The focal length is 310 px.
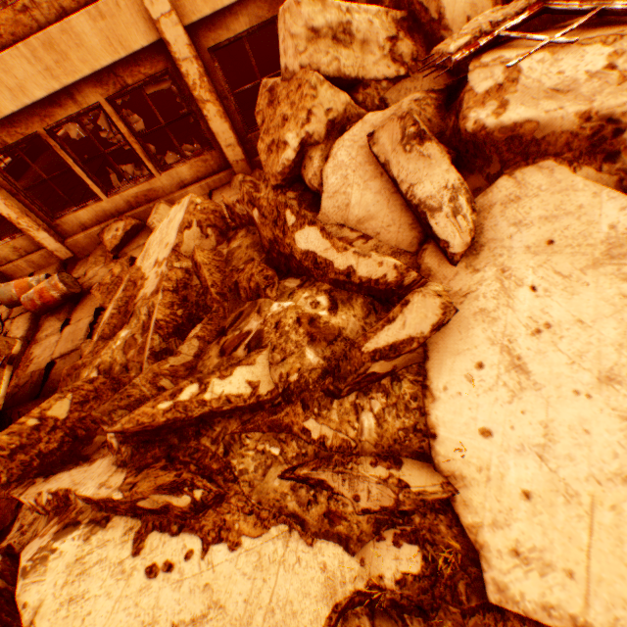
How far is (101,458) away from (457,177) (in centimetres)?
458

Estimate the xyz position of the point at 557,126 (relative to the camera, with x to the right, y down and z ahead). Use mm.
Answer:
(2420, -1848, 3104)

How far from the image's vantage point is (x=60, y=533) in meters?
2.56

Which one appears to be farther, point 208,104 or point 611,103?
point 208,104

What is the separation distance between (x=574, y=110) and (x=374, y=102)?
9.23ft

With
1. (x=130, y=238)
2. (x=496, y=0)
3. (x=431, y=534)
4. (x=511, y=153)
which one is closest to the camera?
(x=431, y=534)

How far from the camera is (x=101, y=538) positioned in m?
2.54

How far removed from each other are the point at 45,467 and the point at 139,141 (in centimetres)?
614

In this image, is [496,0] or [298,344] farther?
[496,0]

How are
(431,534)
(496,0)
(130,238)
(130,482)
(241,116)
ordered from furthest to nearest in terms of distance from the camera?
(130,238) → (241,116) → (496,0) → (431,534) → (130,482)

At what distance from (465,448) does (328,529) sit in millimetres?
1441

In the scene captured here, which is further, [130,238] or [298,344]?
[130,238]

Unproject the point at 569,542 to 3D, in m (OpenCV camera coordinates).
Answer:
(1.82, 1.62, 2.22)

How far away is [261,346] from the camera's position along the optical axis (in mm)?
3232

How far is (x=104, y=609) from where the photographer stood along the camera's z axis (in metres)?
2.37

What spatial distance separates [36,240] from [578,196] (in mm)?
10131

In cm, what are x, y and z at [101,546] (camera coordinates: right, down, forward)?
(-171, 187, 252)

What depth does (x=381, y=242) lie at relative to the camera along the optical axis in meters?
3.89

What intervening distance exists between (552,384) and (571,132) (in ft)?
8.19

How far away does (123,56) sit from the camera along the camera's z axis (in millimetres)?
5375

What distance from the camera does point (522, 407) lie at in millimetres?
2623

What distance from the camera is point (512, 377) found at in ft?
8.95

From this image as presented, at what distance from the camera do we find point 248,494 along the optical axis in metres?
2.85
